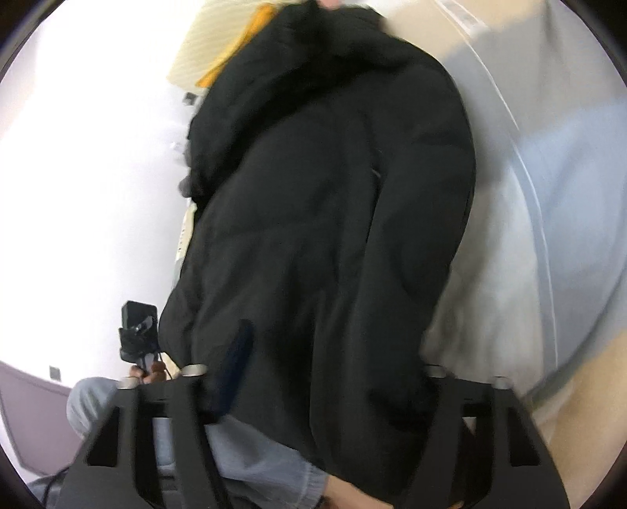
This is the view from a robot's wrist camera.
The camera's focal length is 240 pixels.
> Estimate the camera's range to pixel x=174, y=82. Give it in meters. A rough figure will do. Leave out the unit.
1.01
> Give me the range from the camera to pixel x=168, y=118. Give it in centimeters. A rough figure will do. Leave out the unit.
142
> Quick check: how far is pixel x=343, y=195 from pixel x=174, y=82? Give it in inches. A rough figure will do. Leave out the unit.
65
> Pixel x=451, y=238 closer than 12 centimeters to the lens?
yep
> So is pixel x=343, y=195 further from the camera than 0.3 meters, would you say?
nope
